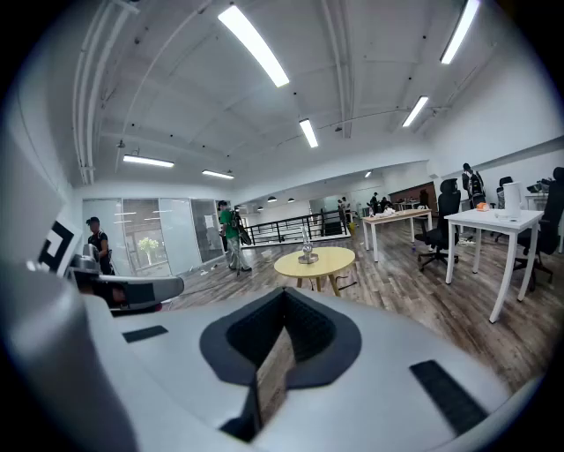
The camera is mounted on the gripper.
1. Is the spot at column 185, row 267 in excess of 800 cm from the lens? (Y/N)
N
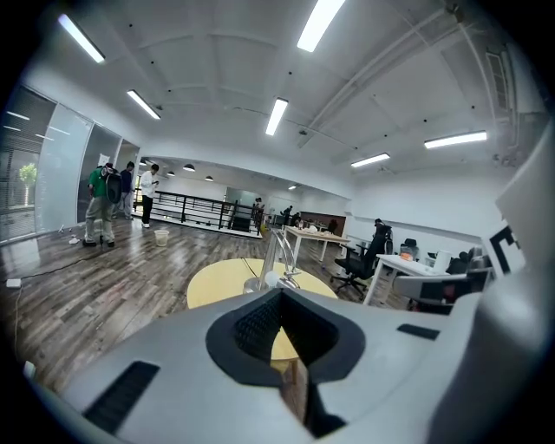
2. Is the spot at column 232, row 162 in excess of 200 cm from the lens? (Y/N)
Y
